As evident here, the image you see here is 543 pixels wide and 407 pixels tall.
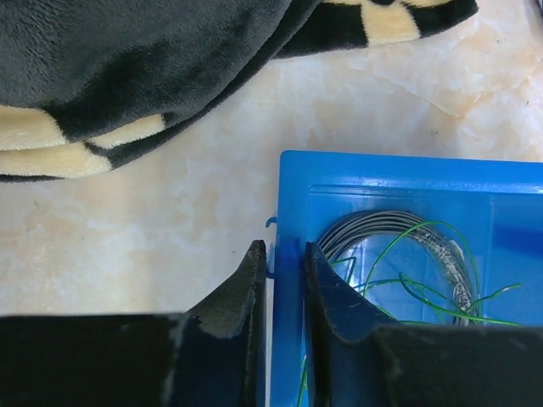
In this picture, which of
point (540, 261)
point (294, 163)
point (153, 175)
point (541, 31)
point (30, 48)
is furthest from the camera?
point (541, 31)

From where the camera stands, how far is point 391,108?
0.251 m

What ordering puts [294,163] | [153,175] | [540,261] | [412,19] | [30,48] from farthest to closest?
[412,19]
[153,175]
[540,261]
[294,163]
[30,48]

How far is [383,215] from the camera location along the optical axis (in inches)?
8.36

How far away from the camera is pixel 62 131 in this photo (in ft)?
0.542

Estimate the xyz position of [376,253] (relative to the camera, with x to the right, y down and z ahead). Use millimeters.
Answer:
(63, 30, 218)

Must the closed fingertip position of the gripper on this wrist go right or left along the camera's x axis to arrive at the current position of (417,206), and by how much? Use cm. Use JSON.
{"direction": "right", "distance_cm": 7.9}

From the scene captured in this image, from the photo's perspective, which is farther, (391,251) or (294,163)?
(391,251)

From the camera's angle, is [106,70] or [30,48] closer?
[30,48]

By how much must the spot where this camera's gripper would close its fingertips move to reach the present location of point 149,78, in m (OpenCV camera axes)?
(-0.059, -0.073, 0.009)

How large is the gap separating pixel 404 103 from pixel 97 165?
200 millimetres

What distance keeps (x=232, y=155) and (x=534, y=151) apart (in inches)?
9.28

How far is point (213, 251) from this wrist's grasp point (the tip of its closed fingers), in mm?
93

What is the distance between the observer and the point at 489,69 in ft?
0.872

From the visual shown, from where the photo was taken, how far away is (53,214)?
21.3cm

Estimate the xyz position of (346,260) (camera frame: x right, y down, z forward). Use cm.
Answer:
(4.6, 3.5, 22.3)

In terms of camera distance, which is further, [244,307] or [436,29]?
[436,29]

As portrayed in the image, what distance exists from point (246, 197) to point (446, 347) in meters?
0.205

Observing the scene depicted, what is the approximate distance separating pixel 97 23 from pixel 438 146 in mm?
227

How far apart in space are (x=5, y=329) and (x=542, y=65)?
0.359 meters

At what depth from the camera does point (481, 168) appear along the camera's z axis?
13.1cm

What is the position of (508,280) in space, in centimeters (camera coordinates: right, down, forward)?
(13.4, 4.3, 19.9)

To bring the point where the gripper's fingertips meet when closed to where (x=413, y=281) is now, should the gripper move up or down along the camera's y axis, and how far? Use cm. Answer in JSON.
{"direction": "down", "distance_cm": 2.7}

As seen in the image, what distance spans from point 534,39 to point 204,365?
0.343 meters

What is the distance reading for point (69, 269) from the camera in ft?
0.706

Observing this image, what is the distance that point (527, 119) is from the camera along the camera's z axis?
0.274 meters

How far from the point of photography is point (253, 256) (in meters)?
0.124
